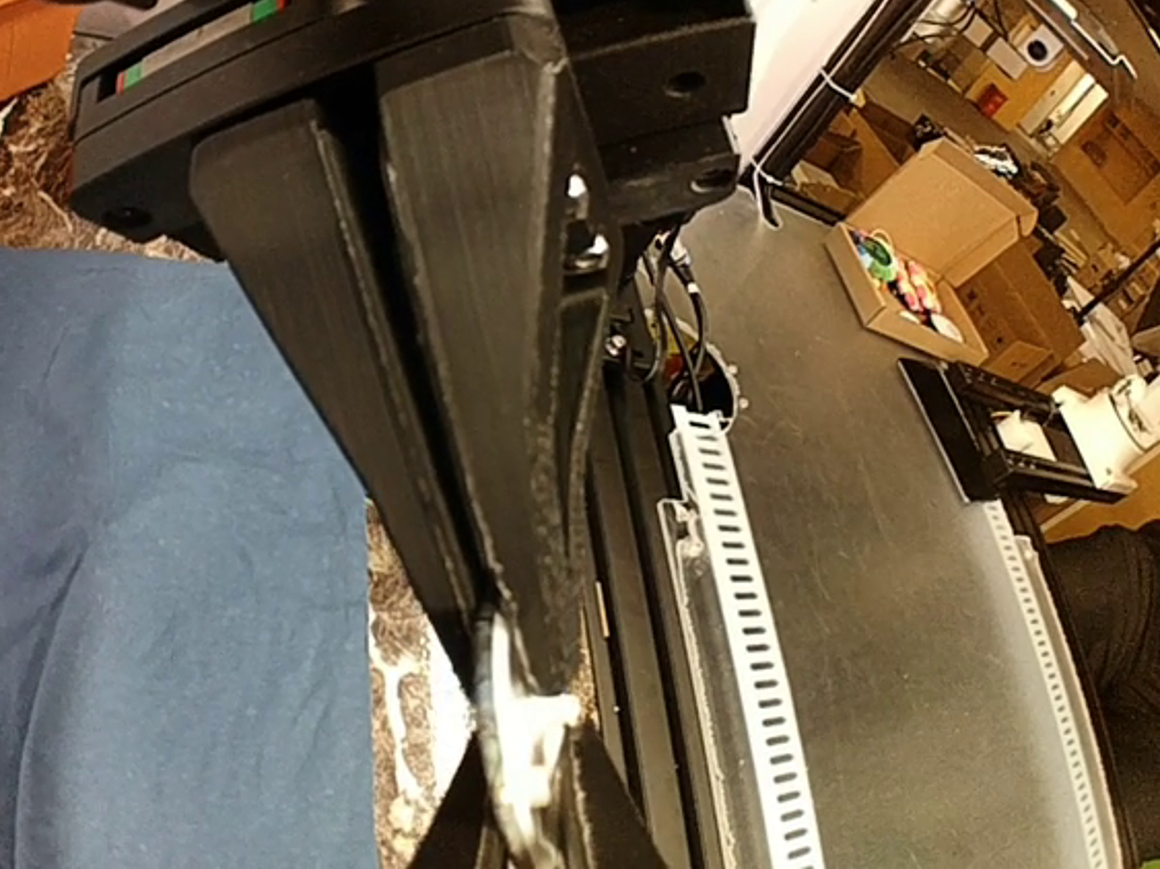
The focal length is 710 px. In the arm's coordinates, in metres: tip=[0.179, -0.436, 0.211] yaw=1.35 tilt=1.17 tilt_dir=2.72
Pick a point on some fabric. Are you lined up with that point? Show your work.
Fabric: pixel (126, 682)
Where the gripper would land if lowered vertically: (322, 822)
Offset right in the image ≈ -0.083 m
Offset up in the image ≈ 0.039 m
Image right, in the arm's axes = (cos(yaw), sin(yaw)) = (cos(1.35), sin(1.35)) = (0.219, 0.976)
Image up, in the arm's axes = (-sin(yaw), cos(yaw)) = (-0.976, 0.219)
Move = offset right × image right + offset up × image up = -0.083 × (0.219, 0.976) + 0.039 × (-0.976, 0.219) = (-0.056, -0.072) m
Target = tip + move = (0.179, -0.436) + (-0.056, -0.072) = (0.123, -0.508) m
Distance to move = √((-0.056)² + (-0.072)²) = 0.091 m
Lined up (within 0.02 m)? 0.091 ≥ 0.02, so no
